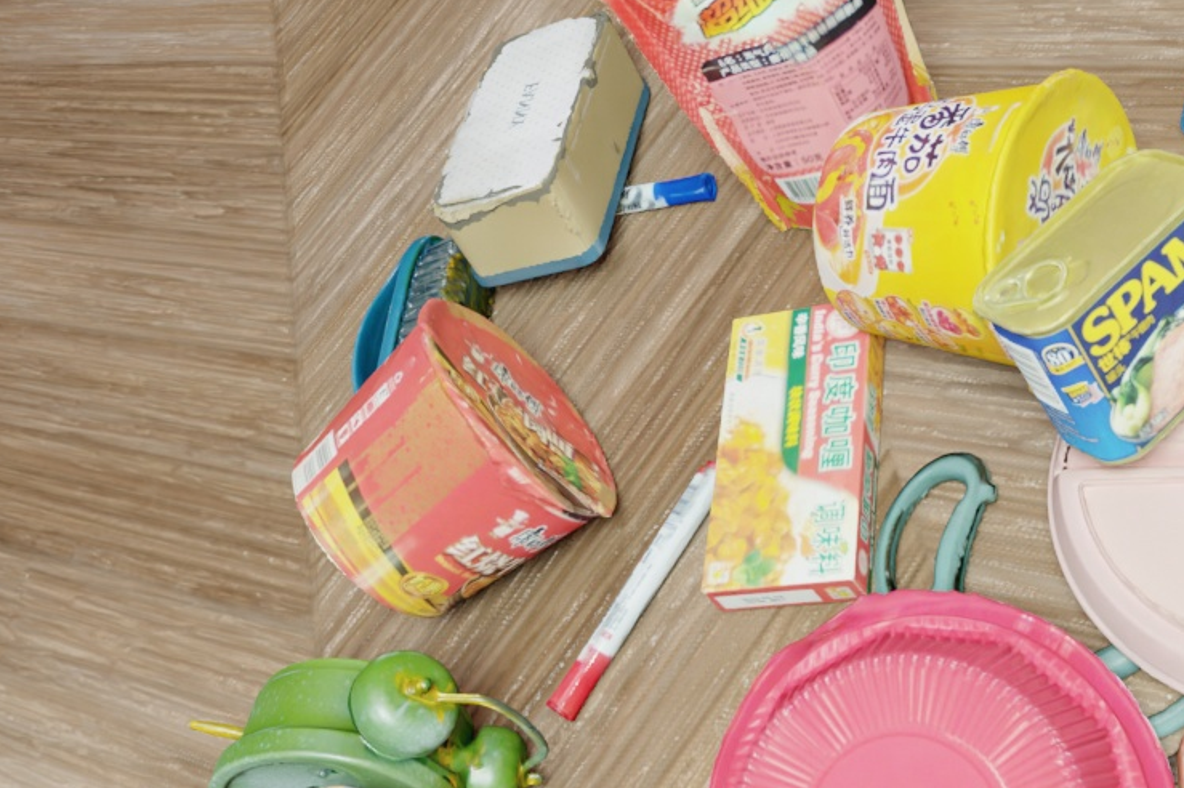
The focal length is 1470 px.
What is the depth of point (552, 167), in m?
0.823
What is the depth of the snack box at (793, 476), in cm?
71.9
